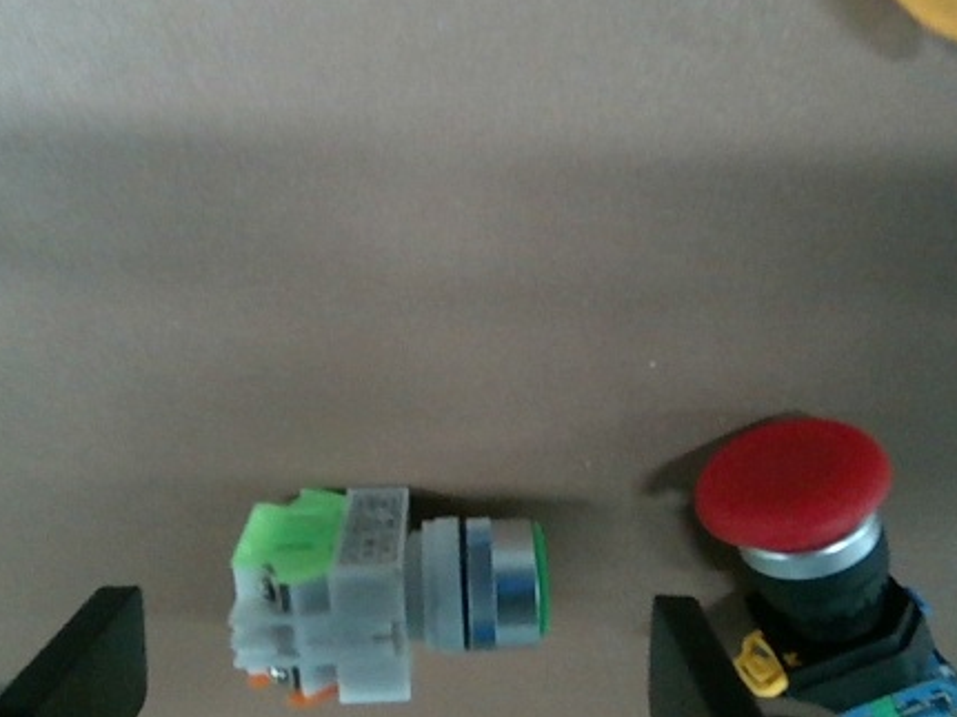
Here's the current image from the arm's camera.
[request] For a viewer looking at a mirror reflection of this photo, which item sits on the left-hand side, the red switch located at column 802, row 522 or the grey-green button located at column 380, row 589? Return JSON.
[reply] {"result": "the red switch"}
[request] If you nudge a selection box from the red switch located at column 802, row 522 to the grey-green button located at column 380, row 589 on this image using arrow keys, do you press right or left? Return JSON.
[reply] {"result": "left"}
